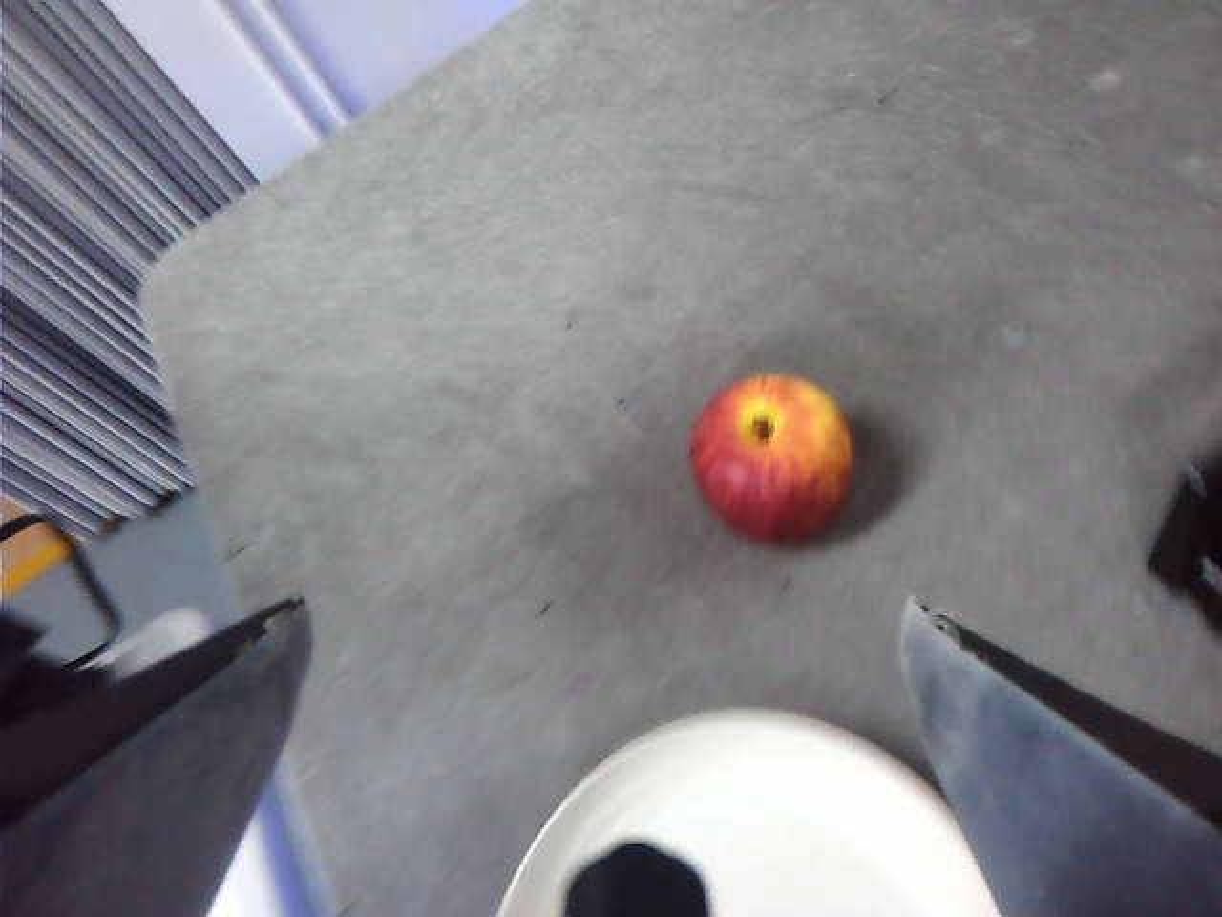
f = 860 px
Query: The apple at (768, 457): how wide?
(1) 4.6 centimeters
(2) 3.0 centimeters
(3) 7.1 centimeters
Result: 3
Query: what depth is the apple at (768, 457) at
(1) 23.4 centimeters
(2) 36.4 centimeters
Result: 2
